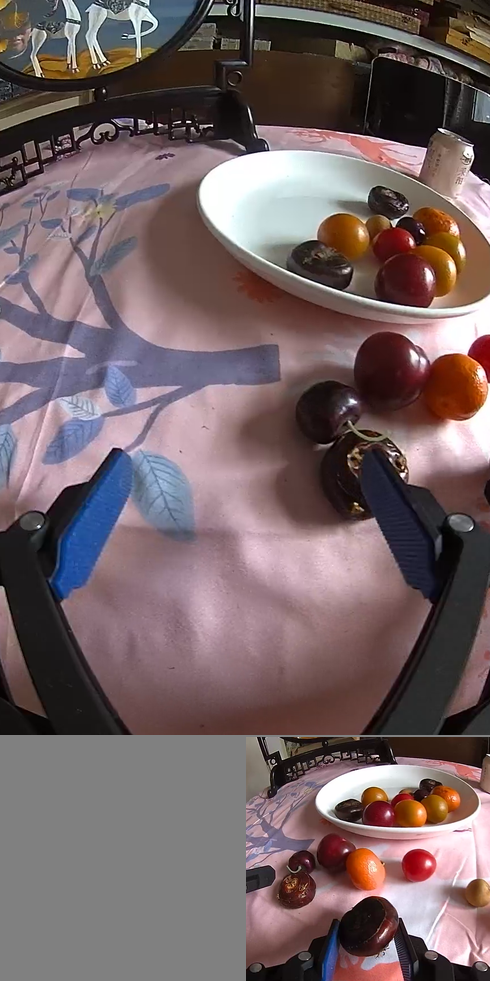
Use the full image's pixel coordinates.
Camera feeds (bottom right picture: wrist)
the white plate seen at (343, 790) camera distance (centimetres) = 30.7
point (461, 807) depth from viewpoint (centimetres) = 22.5
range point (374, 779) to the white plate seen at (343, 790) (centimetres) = 7.3
